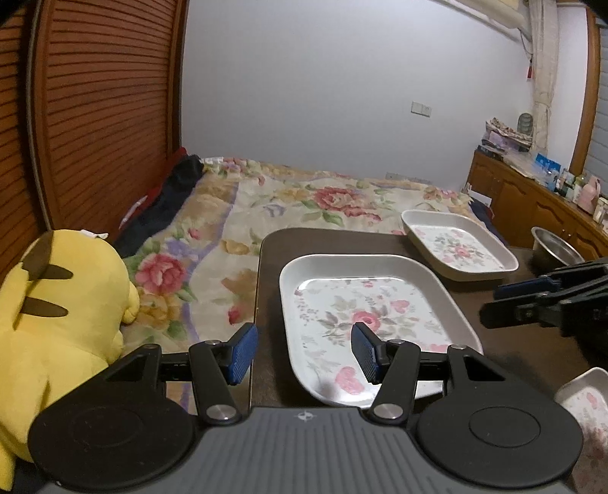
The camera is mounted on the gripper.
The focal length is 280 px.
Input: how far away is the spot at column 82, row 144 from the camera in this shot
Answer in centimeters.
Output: 46.1
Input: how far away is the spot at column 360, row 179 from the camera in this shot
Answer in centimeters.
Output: 138.3
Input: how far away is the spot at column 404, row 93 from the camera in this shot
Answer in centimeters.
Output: 174.0
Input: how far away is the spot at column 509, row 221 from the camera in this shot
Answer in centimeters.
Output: 162.6
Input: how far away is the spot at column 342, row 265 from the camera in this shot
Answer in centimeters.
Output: 27.4
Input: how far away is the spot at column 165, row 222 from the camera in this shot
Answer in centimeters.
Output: 72.9
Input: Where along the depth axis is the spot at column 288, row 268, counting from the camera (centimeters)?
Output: 25.2
